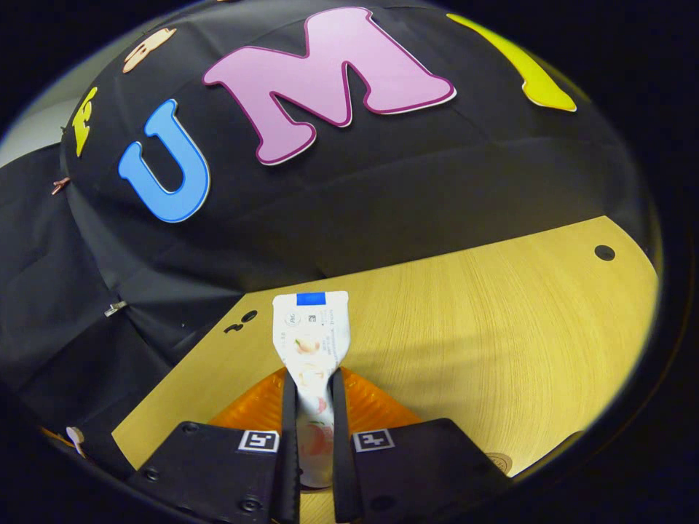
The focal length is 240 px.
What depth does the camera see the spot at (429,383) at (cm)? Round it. 23 cm
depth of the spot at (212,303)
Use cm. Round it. 67 cm
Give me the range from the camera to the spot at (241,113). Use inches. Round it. 12 in
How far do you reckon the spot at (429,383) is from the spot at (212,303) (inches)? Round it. 28 in
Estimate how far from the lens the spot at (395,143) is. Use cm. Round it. 33 cm
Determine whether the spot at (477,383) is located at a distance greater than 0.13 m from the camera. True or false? True
